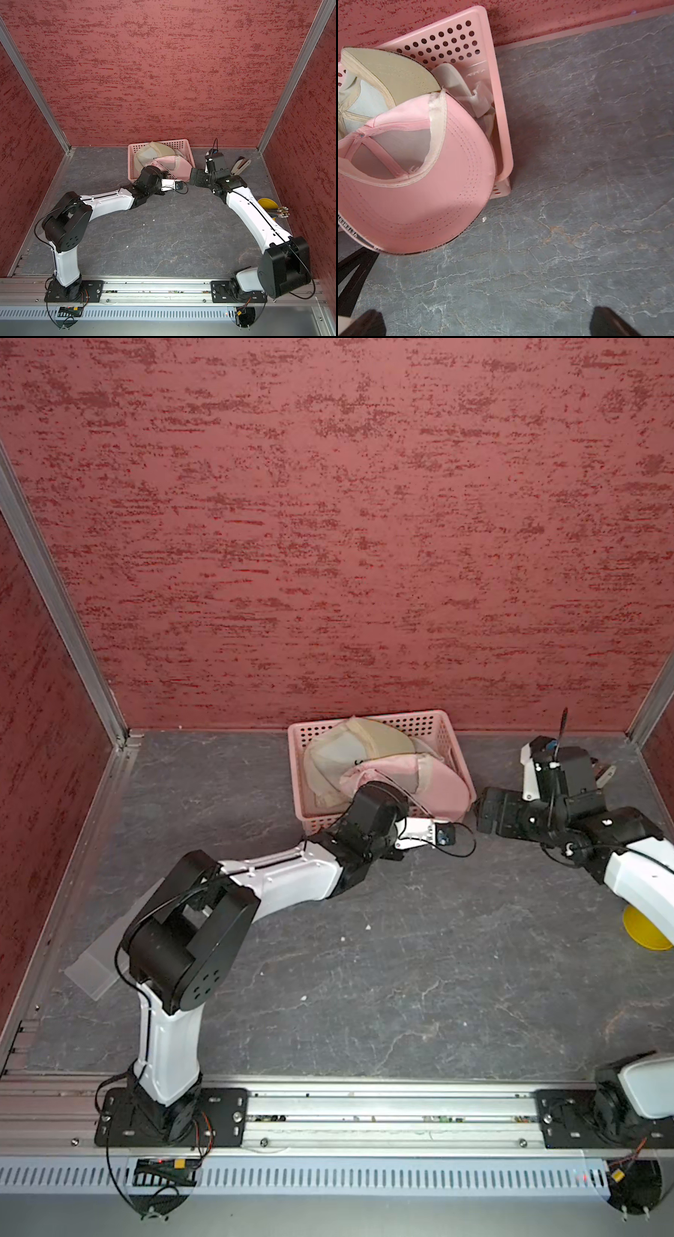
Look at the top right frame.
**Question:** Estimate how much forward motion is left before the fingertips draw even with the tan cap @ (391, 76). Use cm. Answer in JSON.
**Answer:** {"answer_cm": 29.3}

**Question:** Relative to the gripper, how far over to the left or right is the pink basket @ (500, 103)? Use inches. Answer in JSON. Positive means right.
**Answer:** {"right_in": 0.7}

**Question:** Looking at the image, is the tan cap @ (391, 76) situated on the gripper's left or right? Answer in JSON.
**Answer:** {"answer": "left"}

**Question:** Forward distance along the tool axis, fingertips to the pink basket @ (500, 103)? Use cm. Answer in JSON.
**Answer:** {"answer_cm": 22.0}

